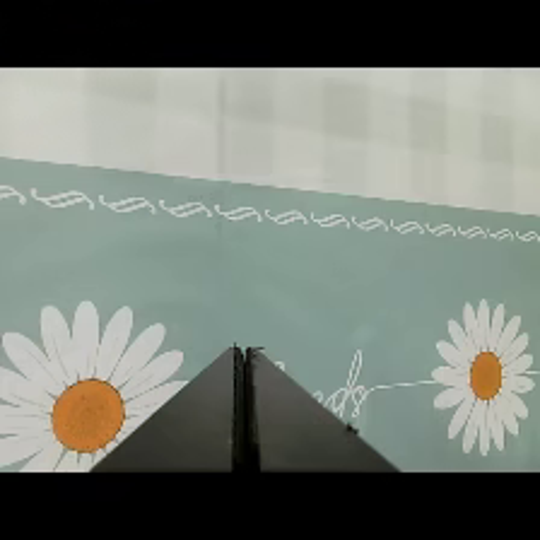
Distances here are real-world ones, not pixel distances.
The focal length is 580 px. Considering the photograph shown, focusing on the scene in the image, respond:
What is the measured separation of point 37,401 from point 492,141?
15.47 inches

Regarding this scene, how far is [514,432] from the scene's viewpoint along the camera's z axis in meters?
0.470

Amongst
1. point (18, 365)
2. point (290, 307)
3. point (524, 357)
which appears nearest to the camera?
point (18, 365)

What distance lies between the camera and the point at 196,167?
34.0 cm

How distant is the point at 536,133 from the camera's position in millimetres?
497

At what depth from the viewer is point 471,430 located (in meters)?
0.445

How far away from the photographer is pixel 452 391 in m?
0.437

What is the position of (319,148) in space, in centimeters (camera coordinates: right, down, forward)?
(4.5, -8.7, 38.5)

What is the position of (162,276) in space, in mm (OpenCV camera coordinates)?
(-50, -2, 326)

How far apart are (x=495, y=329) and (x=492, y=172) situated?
0.416 ft

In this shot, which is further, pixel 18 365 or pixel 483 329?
pixel 483 329

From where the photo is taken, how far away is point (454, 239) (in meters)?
0.445

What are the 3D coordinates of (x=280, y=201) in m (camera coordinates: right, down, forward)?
(0.019, -0.050, 0.369)

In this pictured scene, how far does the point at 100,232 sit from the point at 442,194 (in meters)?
0.264

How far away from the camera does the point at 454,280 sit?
0.444 metres

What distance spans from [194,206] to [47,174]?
8.3cm

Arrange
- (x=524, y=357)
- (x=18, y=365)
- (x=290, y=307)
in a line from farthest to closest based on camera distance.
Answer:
(x=524, y=357), (x=290, y=307), (x=18, y=365)

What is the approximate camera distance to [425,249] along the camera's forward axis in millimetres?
430

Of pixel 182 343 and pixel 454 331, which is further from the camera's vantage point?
pixel 454 331

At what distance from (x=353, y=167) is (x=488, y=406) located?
8.66 inches

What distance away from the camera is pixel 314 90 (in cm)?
38.4

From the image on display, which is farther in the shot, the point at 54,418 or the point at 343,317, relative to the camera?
the point at 343,317

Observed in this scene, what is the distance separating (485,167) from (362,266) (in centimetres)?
15.2
